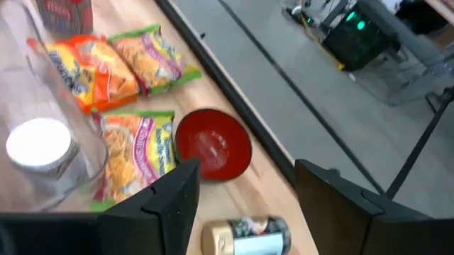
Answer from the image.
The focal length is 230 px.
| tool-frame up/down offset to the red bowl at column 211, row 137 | down by 8 centimeters |
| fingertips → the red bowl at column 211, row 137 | 26 centimeters |
